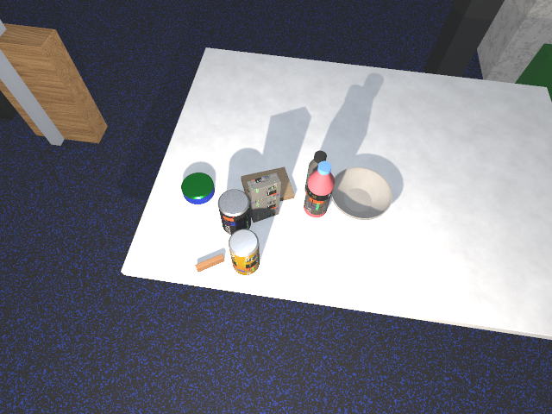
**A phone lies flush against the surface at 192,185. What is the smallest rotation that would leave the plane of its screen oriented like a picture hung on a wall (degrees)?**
90

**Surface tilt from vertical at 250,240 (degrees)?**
90

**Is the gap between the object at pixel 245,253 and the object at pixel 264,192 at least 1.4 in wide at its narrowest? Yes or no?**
Yes.

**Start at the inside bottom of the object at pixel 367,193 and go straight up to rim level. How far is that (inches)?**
1.5

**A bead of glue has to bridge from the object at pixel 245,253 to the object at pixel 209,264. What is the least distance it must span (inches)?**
0.8

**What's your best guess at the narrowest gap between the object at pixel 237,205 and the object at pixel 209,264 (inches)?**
2.4

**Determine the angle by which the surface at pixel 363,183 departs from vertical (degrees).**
57

